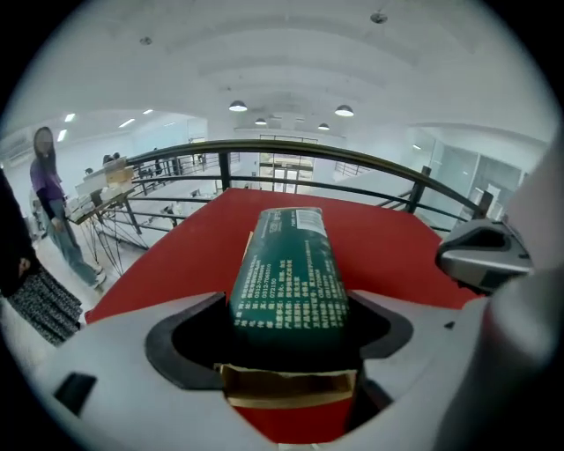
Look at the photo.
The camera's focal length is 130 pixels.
Along the camera's viewing axis, the surface at (266, 283) is 8.8 centimetres out.
Depth-wise, of the surface at (347, 224) and the surface at (347, 209), the nearer is the surface at (347, 224).
A straight line from the surface at (189, 251) to the surface at (266, 283) would be 30.7 centimetres long.
Looking at the surface at (189, 271) and the surface at (355, 218), the camera sits closer to the surface at (189, 271).
From the lens, the surface at (394, 231) is about 46.0 centimetres away.
The surface at (189, 251) has a depth from the camera of 29.3 centimetres.
The vector from the surface at (347, 209) to the surface at (347, 224) has a length of 16.1 centimetres.
